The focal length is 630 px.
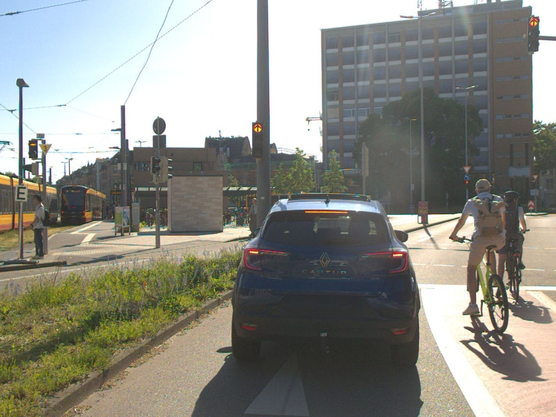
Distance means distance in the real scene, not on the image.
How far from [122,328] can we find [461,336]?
12.4ft

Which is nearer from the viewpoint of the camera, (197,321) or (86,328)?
(86,328)

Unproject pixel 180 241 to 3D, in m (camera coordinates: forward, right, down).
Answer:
(25.59, -3.96, 1.27)

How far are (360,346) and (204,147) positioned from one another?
65629 millimetres

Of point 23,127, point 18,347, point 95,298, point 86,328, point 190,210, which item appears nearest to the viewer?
point 18,347

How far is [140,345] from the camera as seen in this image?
632cm

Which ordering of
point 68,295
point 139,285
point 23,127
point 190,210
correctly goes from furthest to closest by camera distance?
point 190,210 → point 23,127 → point 139,285 → point 68,295

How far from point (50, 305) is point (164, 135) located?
15564 mm

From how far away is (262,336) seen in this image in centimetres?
567

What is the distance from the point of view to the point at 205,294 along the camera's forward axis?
927cm

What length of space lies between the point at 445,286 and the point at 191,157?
60.9 meters

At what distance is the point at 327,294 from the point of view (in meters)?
5.50

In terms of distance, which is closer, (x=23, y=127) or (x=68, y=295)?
(x=68, y=295)

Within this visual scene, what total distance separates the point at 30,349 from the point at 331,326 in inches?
113

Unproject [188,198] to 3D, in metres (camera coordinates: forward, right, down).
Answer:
(32.91, -4.71, -0.51)

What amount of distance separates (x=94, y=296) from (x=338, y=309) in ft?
12.1

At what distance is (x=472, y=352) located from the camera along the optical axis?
6.56 m

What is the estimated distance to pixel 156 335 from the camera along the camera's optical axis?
6.72 metres

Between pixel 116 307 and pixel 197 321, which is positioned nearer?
pixel 116 307

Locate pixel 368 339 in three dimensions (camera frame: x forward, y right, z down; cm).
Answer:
(548, 79, 109)

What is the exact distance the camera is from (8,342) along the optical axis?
5905 millimetres

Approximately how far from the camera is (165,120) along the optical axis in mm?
23049

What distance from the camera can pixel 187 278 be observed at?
987 cm
